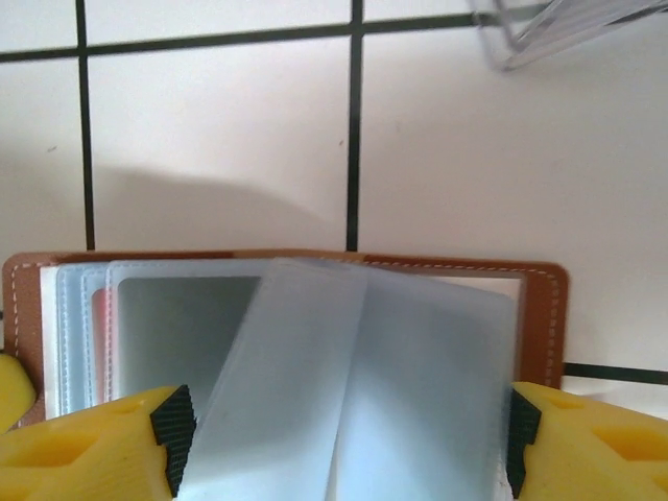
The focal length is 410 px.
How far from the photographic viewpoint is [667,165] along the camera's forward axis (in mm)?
110

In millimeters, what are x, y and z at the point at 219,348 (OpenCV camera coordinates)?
(-34, 27, 122)

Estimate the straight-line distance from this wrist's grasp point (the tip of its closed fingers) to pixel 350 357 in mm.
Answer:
18

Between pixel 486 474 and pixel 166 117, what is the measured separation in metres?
0.144

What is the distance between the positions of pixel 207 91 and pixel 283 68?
28 millimetres

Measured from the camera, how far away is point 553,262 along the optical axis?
0.118 m

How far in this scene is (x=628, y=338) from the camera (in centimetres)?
11.6

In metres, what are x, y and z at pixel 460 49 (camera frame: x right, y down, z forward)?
(0.037, -0.059, 0.118)

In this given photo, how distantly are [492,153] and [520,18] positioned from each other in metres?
0.037

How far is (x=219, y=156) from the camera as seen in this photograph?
0.454 ft

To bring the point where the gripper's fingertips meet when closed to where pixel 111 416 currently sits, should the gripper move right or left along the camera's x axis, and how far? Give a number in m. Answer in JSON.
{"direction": "left", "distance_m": 0.043}

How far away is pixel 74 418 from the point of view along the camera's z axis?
0.075 metres

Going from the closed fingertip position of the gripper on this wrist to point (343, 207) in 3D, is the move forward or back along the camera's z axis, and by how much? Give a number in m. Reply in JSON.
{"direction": "forward", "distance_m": 0.038}

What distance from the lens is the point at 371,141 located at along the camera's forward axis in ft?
0.416

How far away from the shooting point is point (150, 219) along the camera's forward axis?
14.7 cm

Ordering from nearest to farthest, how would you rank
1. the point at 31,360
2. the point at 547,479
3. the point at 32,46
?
1. the point at 547,479
2. the point at 31,360
3. the point at 32,46

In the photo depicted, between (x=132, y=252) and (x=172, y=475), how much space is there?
3.17 inches

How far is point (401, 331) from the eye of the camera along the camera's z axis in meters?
0.104

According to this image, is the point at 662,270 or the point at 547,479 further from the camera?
the point at 662,270

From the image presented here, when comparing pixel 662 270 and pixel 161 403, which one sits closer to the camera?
pixel 161 403

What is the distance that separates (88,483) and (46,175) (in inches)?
5.34

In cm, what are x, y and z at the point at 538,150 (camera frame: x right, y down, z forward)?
(5.8, -3.0, 11.6)

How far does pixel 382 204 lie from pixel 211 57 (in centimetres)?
7.5

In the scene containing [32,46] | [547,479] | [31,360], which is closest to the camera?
[547,479]

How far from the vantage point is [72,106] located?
150 mm

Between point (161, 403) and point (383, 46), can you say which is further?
point (383, 46)

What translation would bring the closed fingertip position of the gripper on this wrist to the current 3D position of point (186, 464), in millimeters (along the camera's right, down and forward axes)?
(-37, 15, 3)
